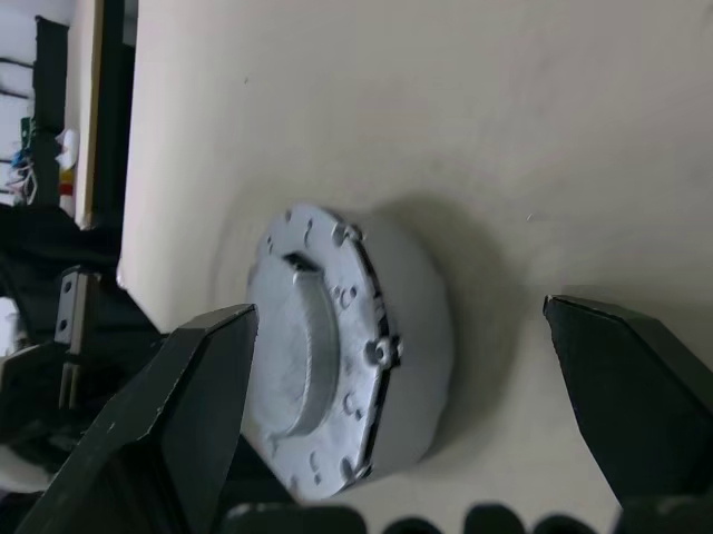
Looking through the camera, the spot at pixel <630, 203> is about 9.8 cm away.
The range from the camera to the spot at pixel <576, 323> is 8.7 cm.
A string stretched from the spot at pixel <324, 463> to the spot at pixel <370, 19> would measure 16.3 cm.
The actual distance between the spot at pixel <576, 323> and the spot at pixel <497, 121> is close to 6.5 cm.
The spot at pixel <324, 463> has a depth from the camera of 12.5 cm.
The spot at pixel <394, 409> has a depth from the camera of 11.4 cm.
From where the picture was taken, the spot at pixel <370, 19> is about 17.4 cm away.
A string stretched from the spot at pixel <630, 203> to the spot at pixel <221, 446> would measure 9.9 cm.
